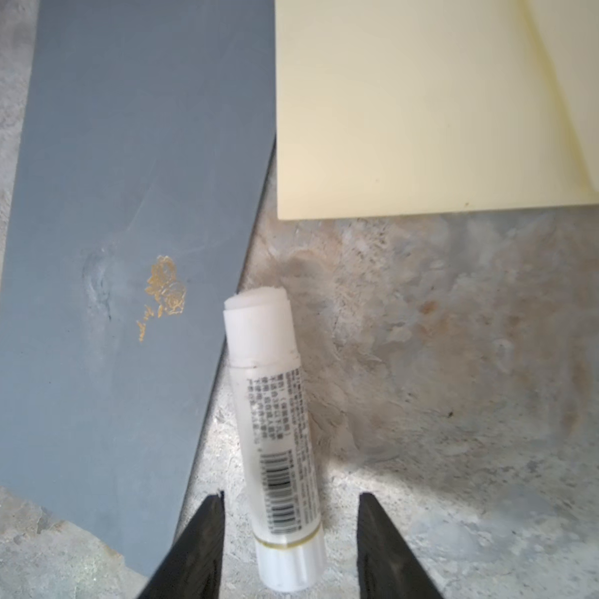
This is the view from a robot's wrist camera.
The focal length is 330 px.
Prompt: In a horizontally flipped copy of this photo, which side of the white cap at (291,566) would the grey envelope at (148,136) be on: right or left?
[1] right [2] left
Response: [1] right

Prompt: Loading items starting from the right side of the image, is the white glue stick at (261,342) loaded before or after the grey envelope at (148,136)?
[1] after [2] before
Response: [2] before

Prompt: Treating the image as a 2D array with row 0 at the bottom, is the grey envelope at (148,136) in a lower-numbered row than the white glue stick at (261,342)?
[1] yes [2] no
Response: [2] no

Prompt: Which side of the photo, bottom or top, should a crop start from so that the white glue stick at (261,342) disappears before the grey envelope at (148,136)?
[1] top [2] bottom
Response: [2] bottom

